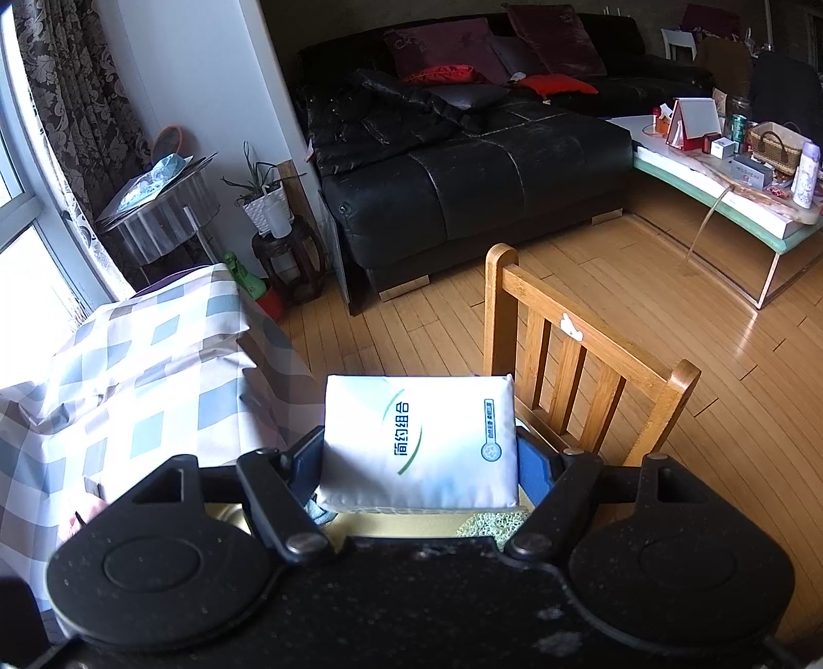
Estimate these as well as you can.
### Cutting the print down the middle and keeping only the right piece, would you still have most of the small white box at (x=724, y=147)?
yes

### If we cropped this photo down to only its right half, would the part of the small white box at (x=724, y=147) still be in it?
yes

